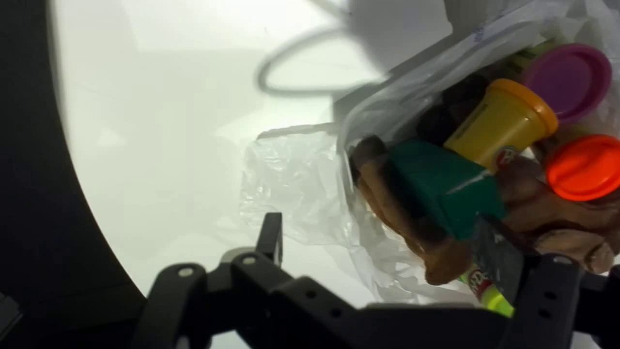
How far does the camera sit from the yellow-orange cup at column 503, row 121? 9.0 inches
What's the z-distance of point column 26, row 240 from the camera? 56.9 inches
From where this photo was taken, how far away is the magenta-lidded cup at column 564, row 82? 8.9 inches
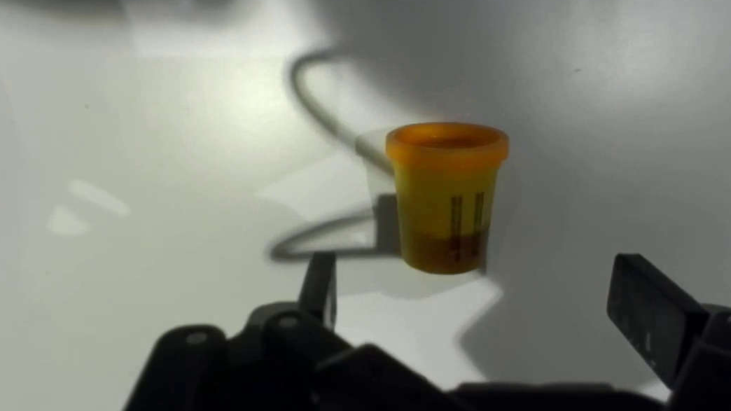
How far does the camera sit from point column 167, row 386? 3.7 inches
What's the z-distance of the yellow tub at column 446, row 205 from the camera? 8.2 inches
From where this photo was taken, how far away is point column 61, row 342? 10.9 inches
